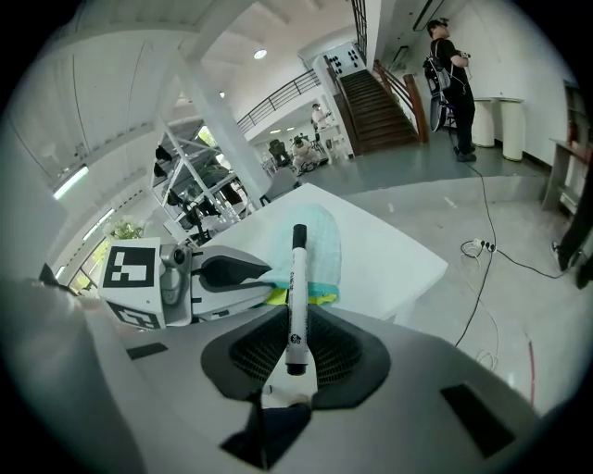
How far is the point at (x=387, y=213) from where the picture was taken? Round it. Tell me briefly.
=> The depth is 4 feet.
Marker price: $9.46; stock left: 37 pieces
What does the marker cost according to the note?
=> $9.46
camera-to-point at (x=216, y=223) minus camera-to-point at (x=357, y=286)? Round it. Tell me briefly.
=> 5 feet.
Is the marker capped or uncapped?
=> Capped
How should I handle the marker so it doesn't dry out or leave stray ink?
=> Keep its cap pressed on firmly whenever you aren't writing with it.
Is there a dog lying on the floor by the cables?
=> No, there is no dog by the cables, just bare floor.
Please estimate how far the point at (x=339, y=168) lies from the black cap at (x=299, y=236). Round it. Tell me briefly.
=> I get 8 feet.
